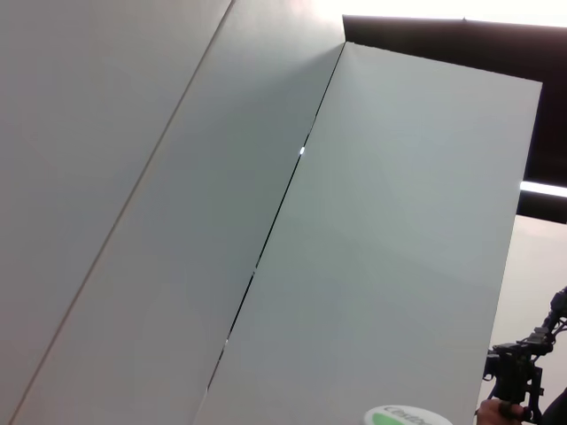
* **real distance point (131, 353) to point (55, 174) (centimetres):** 26.4
* **camera depth of point (131, 353) (centimetres):** 63.0
* **point (55, 174) distance from viewpoint (centimetres):** 45.2
* **point (122, 86) camera range (centimetres):** 49.3
* **point (229, 251) depth from viewpoint (centimetres):** 81.3
* **range to point (247, 136) (centimetres):** 76.5
* **estimated depth of point (341, 131) (centimetres):** 102.8
* **measured depth of point (555, 95) (centimetres):** 248.5
